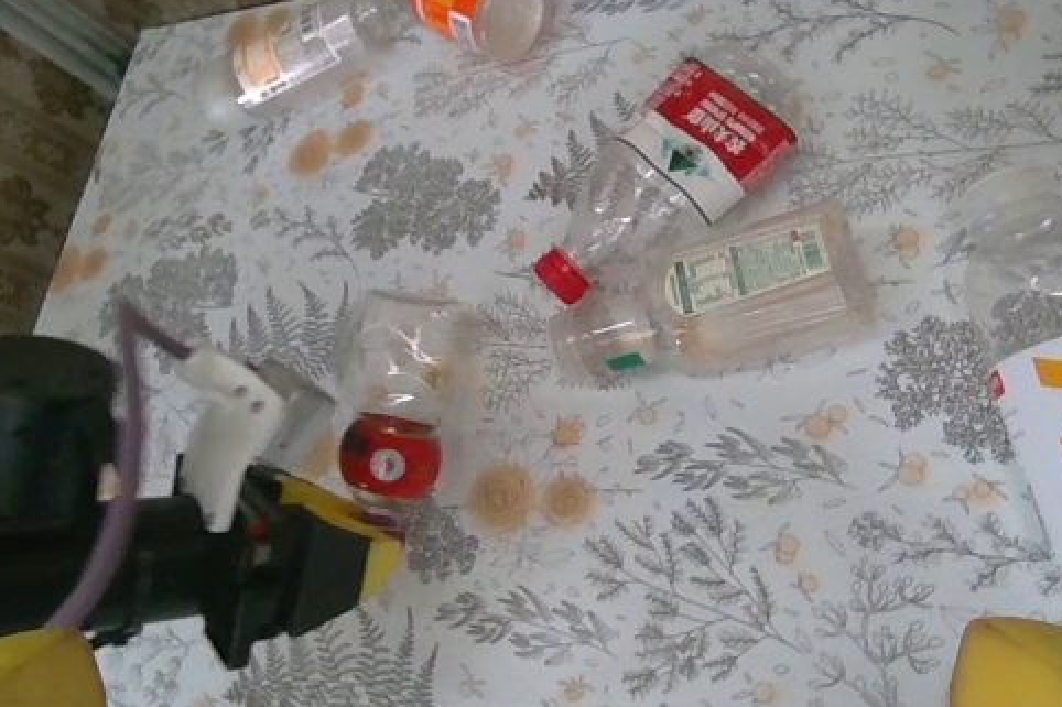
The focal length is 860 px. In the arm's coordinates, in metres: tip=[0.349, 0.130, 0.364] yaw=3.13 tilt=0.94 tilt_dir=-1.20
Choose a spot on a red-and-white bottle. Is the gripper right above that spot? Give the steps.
Red-and-white bottle: pixel (710, 135)
Going straight down, the gripper lands at: (881, 693)
Error right in the picture: about -0.035 m
Error up in the picture: about 0.283 m
Picture right, in the arm's axes = (cos(yaw), sin(yaw)) = (cos(3.13), sin(3.13)) = (-1.000, 0.012)
Picture up, in the arm's axes = (-sin(yaw), cos(yaw)) = (-0.012, -1.000)
Move = error right * picture right + error up * picture up = -0.035 * (-1.000, 0.012) + 0.283 * (-0.012, -1.000) = (0.032, -0.283) m
Goal = tip + move = (0.349, 0.130) + (0.032, -0.283) = (0.381, -0.153) m
Length of the move = sqrt(0.032^2 + (-0.283)^2) = 0.285 m
Lined up (within 0.02 m)? 0.285 >= 0.02, so no
